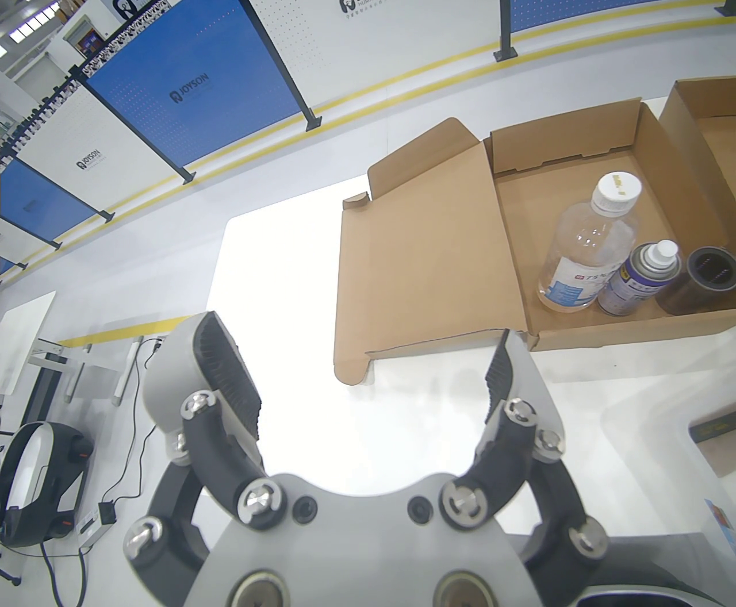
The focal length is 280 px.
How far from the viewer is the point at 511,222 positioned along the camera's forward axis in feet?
1.339

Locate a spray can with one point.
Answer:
[638, 279]

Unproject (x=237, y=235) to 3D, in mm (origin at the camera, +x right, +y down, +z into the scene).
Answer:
(-301, -192, 651)

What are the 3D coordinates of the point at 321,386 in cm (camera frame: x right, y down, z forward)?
(-6.4, 11.1, 42.7)

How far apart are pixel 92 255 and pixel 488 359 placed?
4206mm

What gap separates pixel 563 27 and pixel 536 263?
2.486 m

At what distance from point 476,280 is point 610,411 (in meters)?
0.206

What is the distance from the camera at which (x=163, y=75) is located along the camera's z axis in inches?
75.31

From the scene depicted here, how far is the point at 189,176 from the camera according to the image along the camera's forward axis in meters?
2.689

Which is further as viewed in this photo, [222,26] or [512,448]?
[222,26]

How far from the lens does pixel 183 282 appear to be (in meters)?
2.026

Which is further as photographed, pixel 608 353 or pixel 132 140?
pixel 132 140

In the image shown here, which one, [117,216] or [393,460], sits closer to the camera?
[393,460]

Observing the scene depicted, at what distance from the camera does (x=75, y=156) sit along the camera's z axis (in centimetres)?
243.6

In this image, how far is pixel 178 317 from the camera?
1.890m

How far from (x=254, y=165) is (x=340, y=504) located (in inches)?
109.39

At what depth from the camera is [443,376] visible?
36.7 centimetres

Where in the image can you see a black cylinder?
(698, 281)

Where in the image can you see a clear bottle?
[586, 252]

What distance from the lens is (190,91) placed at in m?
2.035
